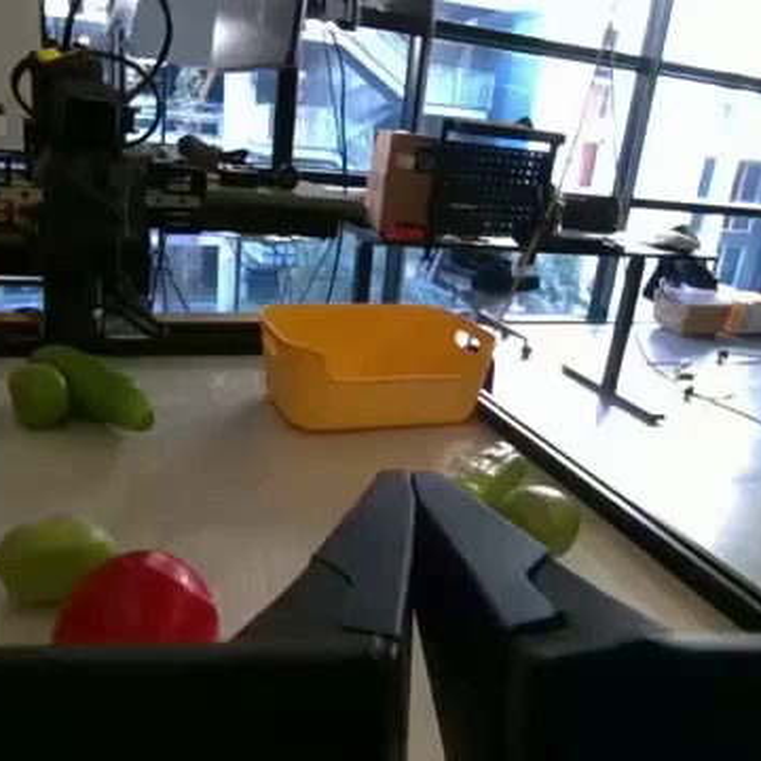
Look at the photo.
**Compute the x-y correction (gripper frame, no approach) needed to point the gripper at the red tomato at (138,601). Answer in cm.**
left by 10.0cm / down by 12.8cm

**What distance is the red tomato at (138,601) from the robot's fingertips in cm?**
21.2cm

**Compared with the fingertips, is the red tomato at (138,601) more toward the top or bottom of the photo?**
bottom

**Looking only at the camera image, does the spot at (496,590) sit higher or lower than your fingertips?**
lower

